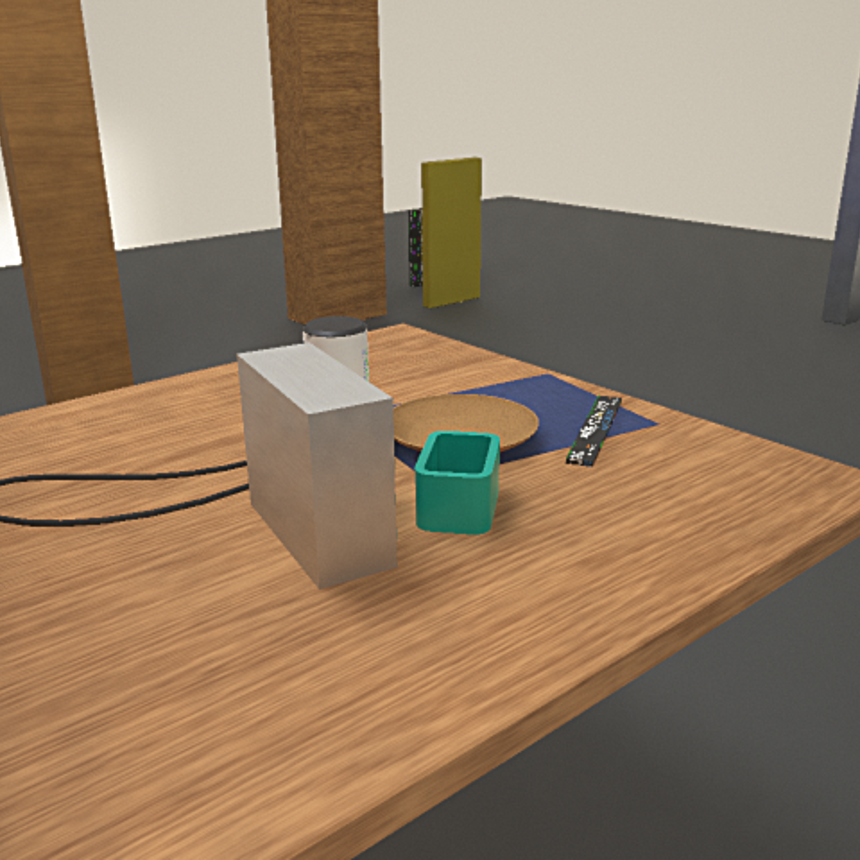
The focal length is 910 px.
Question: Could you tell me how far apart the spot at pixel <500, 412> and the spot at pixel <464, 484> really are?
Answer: Around 26.2 centimetres

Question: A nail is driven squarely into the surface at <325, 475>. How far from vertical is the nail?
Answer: Around 90 deg

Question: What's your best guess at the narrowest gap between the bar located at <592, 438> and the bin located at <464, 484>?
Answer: Around 8.9 centimetres

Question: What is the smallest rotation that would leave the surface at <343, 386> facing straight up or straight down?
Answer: Around 0 deg

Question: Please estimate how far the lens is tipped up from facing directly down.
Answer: Around 68 deg

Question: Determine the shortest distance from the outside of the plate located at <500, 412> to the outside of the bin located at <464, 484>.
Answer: Around 2.5 centimetres

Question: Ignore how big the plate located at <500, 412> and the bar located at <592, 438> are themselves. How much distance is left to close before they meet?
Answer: Around 3.9 centimetres

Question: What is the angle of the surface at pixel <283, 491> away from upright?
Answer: Around 0 deg

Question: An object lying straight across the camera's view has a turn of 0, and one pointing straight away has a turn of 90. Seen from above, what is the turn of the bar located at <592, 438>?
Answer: Around 71 deg

